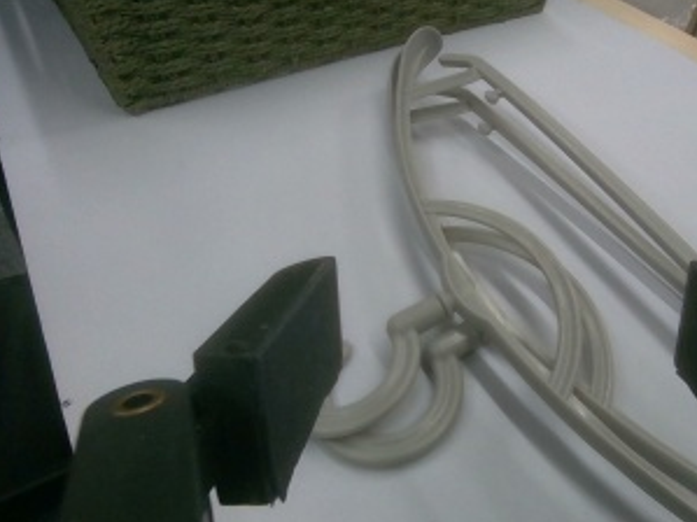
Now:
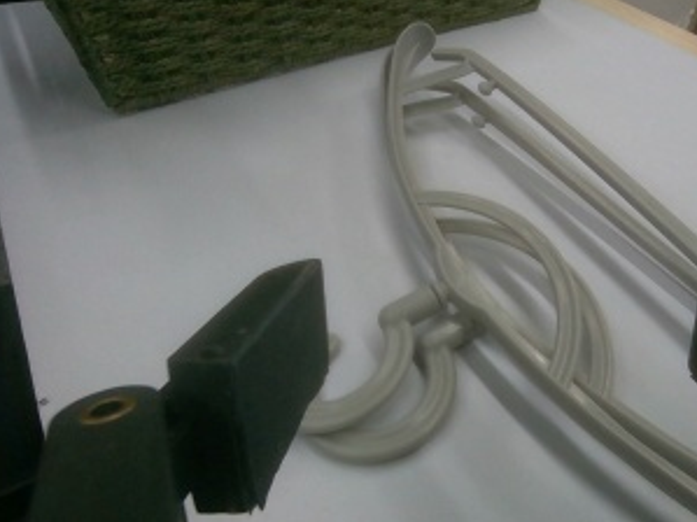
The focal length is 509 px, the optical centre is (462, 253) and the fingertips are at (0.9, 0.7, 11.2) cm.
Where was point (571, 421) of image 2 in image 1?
[569, 429]
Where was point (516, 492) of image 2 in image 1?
[519, 498]
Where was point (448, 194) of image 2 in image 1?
[454, 204]
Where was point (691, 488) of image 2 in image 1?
[681, 494]
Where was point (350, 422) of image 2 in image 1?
[361, 428]
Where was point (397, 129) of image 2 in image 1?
[404, 134]
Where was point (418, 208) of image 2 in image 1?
[424, 216]
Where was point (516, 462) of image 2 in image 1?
[519, 469]
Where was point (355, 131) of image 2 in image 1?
[363, 135]
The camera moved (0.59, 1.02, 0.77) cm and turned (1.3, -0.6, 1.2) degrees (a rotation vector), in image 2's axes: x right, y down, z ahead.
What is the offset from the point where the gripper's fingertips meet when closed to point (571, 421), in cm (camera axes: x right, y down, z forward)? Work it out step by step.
In image 1: (569, 429)
Lens distortion: small
Without the rotation = (569, 429) rotated by (-1.3, 0.6, -1.2) degrees = (579, 440)
Shift in y = 440 - 421 = 19 px
Pixels from centre = 440 - 253 = 187 px
Depth = (focal length × move down - pixels from centre × move ahead) / shift = (509 × 1.02 - 187 × 0.77) / 19 = (519.18 - 143.99) / 19 = 375.19 / 19 = 19.7 cm
Right of the camera = (x - centre x) × depth / focal length = (571 - 462) × 19.7 / 509 = 4.2 cm
Down from the camera = (y - centre y) × depth / focal length = (421 - 253) × 19.7 / 509 = 6.5 cm
From the fingertips = (right, down, depth) - fingertips = (4.2, 6.5, 19.7) - (0.9, 0.7, 11.2) = (3.3, 5.8, 8.5) cm
If I closed now, would that point be between the fingertips? no
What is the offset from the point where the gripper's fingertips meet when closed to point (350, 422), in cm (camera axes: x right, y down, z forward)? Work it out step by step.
In image 1: (361, 428)
Lens distortion: small
Without the rotation = (361, 428) rotated by (-1.3, 0.6, -1.2) degrees = (370, 443)
Shift in y = 443 - 422 = 21 px
Pixels from centre = 443 - 253 = 190 px
Depth = (focal length × move down - pixels from centre × move ahead) / shift = (509 × 1.02 - 190 × 0.77) / 21 = (519.18 - 146.3) / 21 = 372.88 / 21 = 17.8 cm
Right of the camera = (x - centre x) × depth / focal length = (350 - 462) × 17.8 / 509 = -3.9 cm
Down from the camera = (y - centre y) × depth / focal length = (422 - 253) × 17.8 / 509 = 5.9 cm
From the fingertips = (right, down, depth) - fingertips = (-3.9, 5.9, 17.8) - (0.9, 0.7, 11.2) = (-4.8, 5.2, 6.6) cm
If I closed now, would that point be between the fingertips? no
